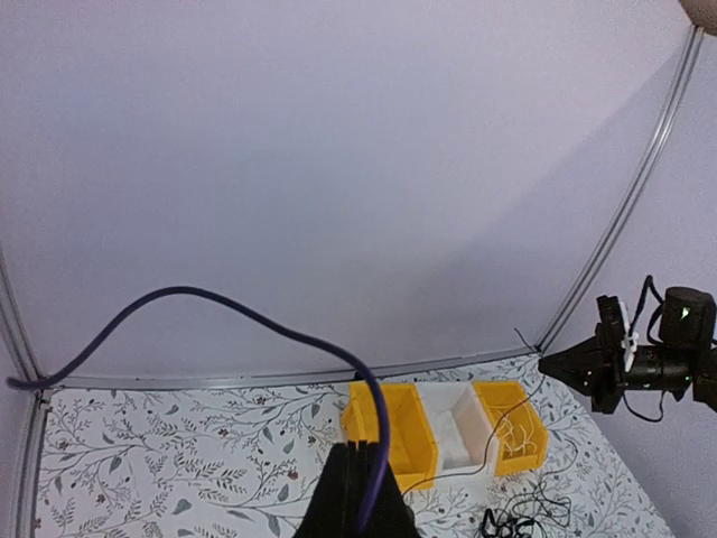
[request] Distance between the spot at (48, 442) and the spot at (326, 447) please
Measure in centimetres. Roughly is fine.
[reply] 45 centimeters
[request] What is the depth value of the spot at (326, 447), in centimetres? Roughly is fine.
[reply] Depth: 57 centimeters.
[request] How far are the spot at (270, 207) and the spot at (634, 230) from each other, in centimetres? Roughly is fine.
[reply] Roughly 82 centimeters in a straight line.
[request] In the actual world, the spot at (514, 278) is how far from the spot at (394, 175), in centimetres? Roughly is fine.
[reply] Looks like 40 centimeters.
